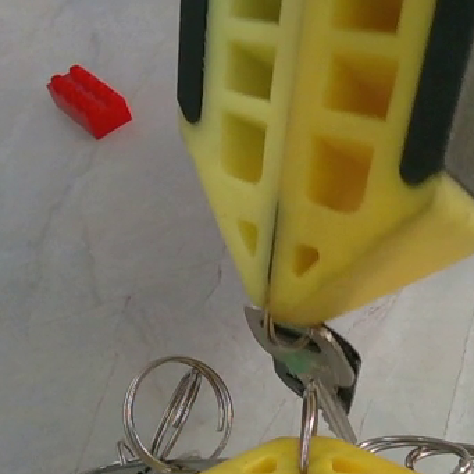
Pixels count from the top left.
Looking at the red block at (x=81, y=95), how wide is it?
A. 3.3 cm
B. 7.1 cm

A.

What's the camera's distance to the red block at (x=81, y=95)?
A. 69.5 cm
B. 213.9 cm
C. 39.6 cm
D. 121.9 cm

C.

